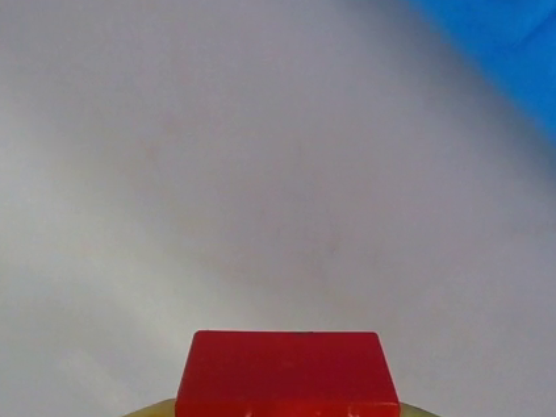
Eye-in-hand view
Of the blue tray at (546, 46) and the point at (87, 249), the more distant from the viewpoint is the point at (87, 249).
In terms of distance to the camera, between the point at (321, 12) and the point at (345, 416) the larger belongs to the point at (321, 12).
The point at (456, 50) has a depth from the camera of eighteen centimetres.
